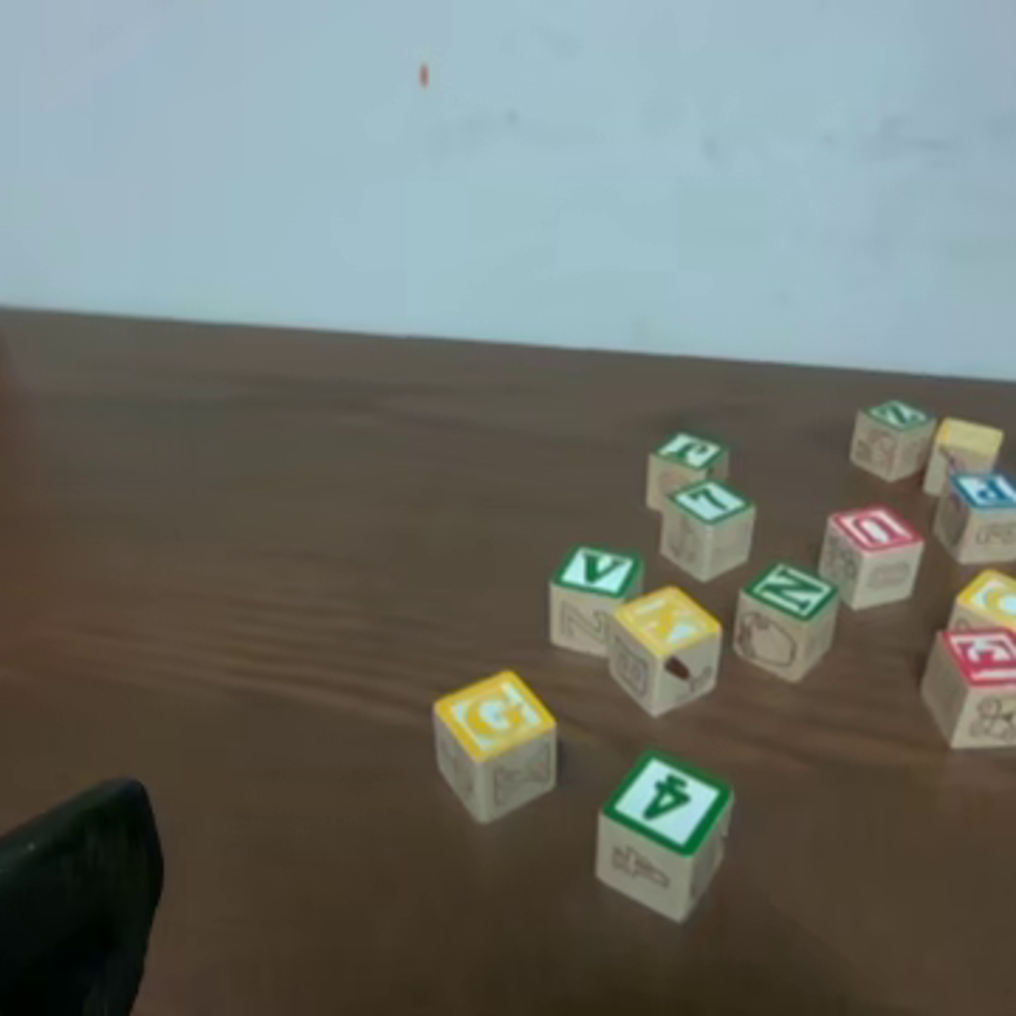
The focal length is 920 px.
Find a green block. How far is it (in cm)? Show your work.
Position in the image: (667, 831)
Opposite edges: (632, 894), (695, 768)
Size in the image = √((695 - 632)² + (894 - 768)²) = 141 px
Physical size ≈ 4.0 cm
Depth = focal length × physical size / size in the image = 920 × 4.0 / 141 = 26.1 cm
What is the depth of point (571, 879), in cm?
27.6
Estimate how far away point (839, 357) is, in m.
0.605
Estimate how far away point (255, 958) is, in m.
0.252
